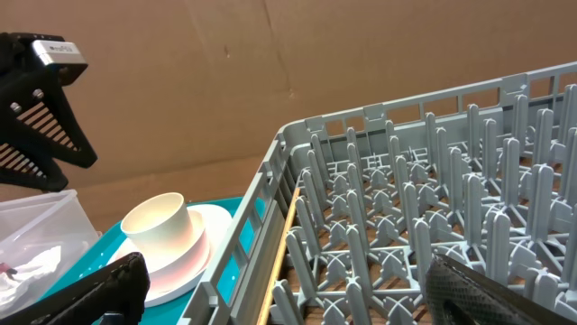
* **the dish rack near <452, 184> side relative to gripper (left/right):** right
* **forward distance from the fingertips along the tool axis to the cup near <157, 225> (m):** 0.198
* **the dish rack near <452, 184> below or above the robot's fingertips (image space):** above
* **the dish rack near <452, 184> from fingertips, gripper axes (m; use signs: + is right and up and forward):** 0.183, -0.086, 0.212
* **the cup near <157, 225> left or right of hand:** left
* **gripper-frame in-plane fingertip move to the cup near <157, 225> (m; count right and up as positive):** -0.147, -0.132
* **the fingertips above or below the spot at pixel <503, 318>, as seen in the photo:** above
